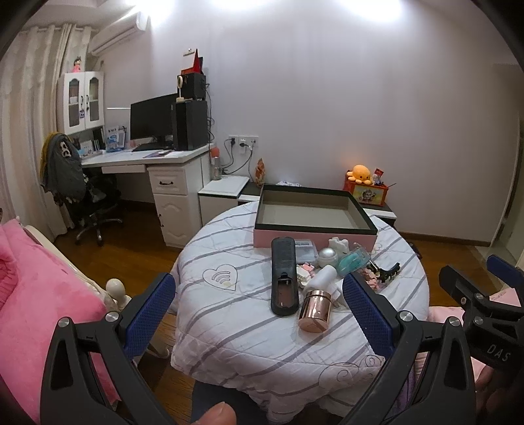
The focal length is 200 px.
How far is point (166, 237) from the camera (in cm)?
150.2
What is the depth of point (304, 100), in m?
1.339
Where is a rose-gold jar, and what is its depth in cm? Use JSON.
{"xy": [313, 319], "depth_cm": 24.3}
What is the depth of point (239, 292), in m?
0.327
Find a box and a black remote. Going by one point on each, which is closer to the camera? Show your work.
Box: at (313, 214), depth ≈ 57.2 cm
Black remote: at (284, 286), depth ≈ 31.4 cm
Depths: 31.4 < 57.2
Closer to the camera: black remote
